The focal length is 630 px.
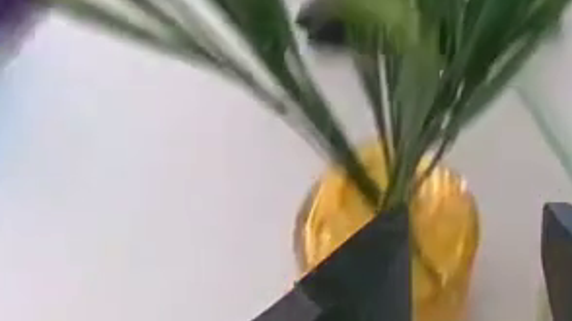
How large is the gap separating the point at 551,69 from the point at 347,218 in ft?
0.720

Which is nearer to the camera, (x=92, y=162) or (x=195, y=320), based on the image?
(x=195, y=320)

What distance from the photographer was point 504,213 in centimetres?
32.4

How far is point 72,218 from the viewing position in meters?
0.380

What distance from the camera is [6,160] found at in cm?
41.7

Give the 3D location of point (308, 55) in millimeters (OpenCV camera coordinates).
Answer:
(16, -70, 423)

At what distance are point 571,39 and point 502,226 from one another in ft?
0.499

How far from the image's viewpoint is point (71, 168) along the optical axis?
403 millimetres

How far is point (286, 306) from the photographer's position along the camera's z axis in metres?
0.071

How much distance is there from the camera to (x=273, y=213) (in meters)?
0.355

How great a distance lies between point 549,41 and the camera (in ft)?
1.279

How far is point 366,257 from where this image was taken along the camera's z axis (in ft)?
0.268

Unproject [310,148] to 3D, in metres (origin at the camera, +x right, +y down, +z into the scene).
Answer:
(0.016, -0.007, 0.375)

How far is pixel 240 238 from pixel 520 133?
17.0cm

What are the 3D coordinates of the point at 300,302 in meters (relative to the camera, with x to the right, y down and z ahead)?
(0.002, 0.016, 0.071)

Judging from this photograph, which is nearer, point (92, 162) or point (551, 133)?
point (551, 133)

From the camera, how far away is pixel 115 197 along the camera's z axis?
15.08 inches

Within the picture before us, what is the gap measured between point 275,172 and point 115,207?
90 millimetres

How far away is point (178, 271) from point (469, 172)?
164 millimetres

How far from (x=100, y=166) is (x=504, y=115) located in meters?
0.242
